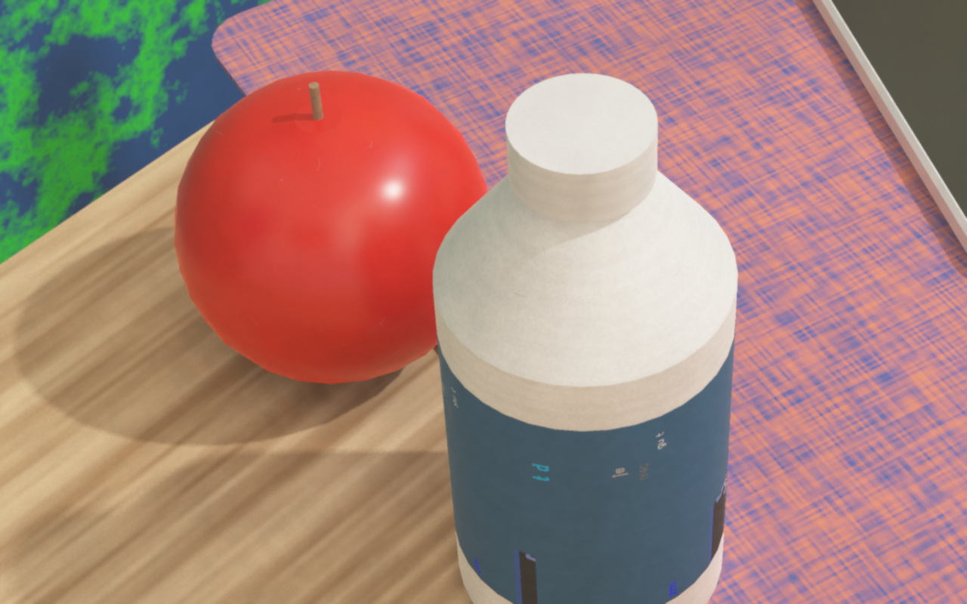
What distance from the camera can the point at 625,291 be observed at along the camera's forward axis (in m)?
0.424

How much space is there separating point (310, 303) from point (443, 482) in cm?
6.1

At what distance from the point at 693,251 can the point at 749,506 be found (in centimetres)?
11.2

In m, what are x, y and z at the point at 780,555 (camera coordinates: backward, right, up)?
(-0.514, 0.072, -0.061)

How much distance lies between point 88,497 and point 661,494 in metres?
0.161

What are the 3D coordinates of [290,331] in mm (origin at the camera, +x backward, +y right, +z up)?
(-518, -47, -7)

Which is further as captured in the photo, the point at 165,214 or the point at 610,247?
the point at 165,214

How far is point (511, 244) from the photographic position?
1.403ft

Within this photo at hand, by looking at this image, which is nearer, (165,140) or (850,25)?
(850,25)

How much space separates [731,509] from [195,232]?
0.149 meters

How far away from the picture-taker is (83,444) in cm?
55.2

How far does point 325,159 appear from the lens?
1.678 feet

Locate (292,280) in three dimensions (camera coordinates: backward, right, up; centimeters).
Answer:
(-51.0, -4.6, 0.5)

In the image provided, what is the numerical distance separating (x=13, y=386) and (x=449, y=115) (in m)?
0.154

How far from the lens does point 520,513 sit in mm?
462

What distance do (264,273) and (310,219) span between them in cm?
1.8

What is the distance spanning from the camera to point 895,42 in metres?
0.633

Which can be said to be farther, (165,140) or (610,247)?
(165,140)

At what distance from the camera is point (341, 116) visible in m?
0.520

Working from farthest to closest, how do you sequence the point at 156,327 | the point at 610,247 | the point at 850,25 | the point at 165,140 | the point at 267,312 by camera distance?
the point at 165,140
the point at 850,25
the point at 156,327
the point at 267,312
the point at 610,247

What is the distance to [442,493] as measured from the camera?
535 mm

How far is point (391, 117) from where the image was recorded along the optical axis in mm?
523

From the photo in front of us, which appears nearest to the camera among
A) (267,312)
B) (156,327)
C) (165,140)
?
(267,312)
